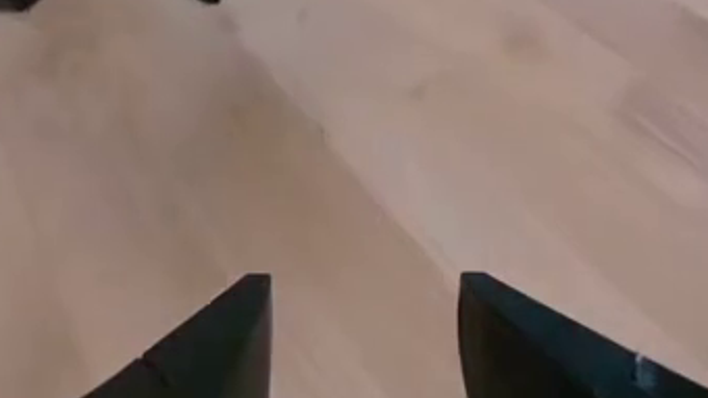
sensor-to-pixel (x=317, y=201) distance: 30.1 centimetres.
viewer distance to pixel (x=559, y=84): 32.5 centimetres.
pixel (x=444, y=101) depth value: 32.7 centimetres.
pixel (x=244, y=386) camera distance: 8.1 centimetres.
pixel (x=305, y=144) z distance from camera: 32.1 centimetres.
